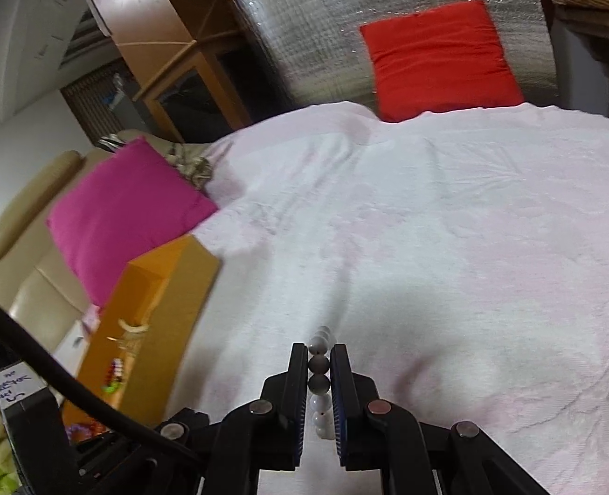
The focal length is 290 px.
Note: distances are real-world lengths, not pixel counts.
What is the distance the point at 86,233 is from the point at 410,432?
71.7 cm

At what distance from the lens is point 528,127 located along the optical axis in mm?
356

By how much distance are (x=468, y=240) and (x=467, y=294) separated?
6.3cm

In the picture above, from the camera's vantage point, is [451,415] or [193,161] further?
[193,161]

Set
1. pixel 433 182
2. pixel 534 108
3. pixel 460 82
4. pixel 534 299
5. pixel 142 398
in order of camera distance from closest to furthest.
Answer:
pixel 534 299
pixel 142 398
pixel 433 182
pixel 534 108
pixel 460 82

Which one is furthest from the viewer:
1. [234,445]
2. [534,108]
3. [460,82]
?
[460,82]

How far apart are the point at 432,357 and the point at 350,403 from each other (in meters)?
0.13

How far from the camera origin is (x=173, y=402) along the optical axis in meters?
0.26

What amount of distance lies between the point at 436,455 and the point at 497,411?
119mm

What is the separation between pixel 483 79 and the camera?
20.66 inches

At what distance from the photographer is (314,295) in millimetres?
284

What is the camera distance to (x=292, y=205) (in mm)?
455

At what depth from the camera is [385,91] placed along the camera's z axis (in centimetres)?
68.1

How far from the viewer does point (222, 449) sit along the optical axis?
2.22 inches

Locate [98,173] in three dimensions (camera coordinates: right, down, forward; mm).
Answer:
(-540, -210, 597)

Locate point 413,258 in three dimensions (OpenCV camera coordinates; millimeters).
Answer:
(101, 9, 254)

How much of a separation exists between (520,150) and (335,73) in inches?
30.72

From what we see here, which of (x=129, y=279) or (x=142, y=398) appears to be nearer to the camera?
(x=142, y=398)

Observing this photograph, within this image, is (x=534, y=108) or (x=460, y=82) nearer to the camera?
(x=534, y=108)

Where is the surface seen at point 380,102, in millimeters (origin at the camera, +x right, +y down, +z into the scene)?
(203, -404, 703)

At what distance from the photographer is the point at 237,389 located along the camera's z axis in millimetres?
239

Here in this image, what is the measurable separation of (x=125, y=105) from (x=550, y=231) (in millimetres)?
4834

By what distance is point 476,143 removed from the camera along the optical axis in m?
0.37
